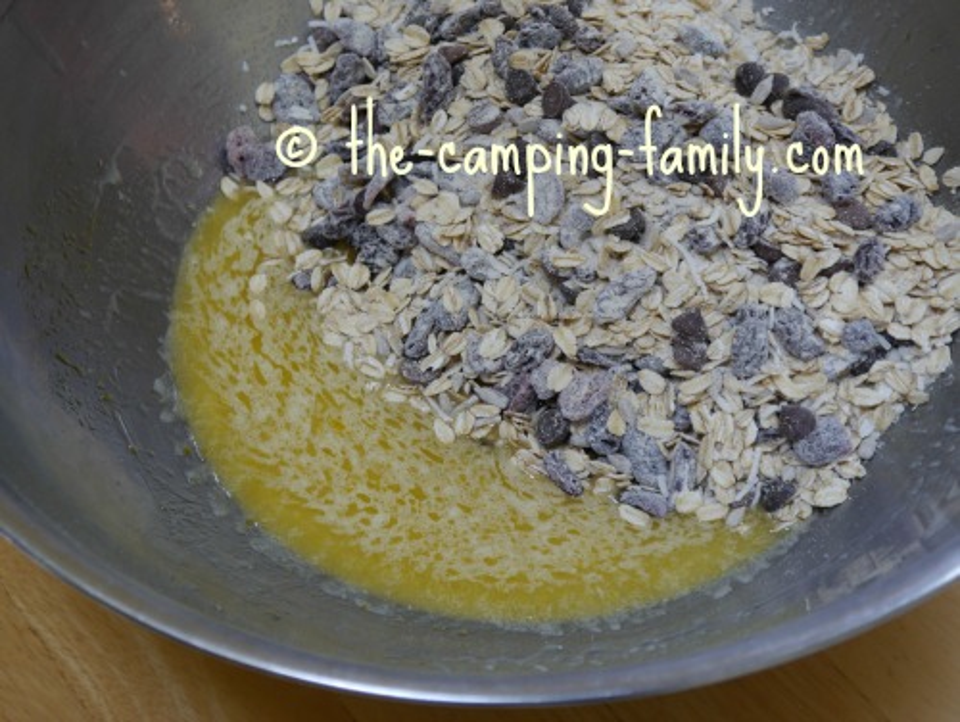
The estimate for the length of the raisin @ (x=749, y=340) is 1.8 cm.
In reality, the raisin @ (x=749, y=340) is 0.9 cm wide.
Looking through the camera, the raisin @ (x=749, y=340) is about 39.9 cm away.
